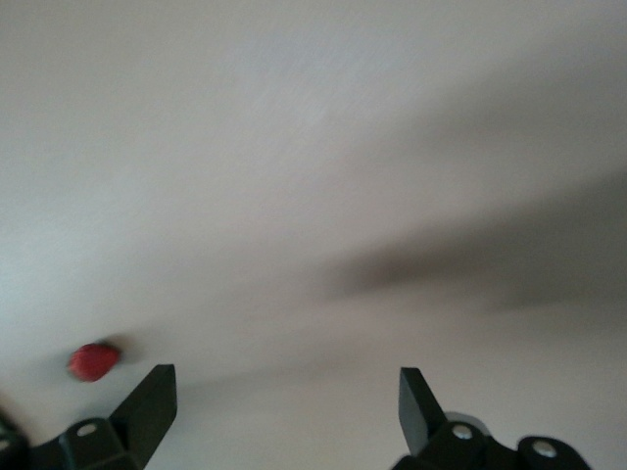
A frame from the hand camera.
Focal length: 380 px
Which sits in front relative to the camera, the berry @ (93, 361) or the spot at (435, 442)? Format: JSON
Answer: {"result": "spot at (435, 442)"}
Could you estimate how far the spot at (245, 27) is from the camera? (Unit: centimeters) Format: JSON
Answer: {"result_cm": 21.0}
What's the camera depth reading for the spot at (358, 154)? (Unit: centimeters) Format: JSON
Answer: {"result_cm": 21.5}
